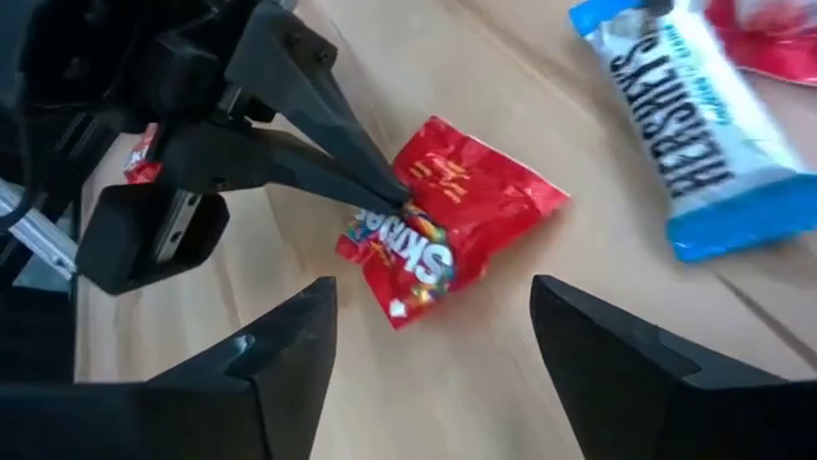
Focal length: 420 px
- My hand camera: how far up or down to the wrapper located at [735, 178] from my aim in centimeters?
= up: 3.1
- Say whether the wrapper located at [735, 178] is left of the gripper. (yes/no)
= no
- Tell me the along-axis distance from the gripper's tips to the red candy packet located at [424, 249]. Report lengths in centimeters. Number only.
= 3.6
- To get my fingers lined up with the red candy packet located at [424, 249], which way and how far do I move sideways in centimeters?
= left: 0.4
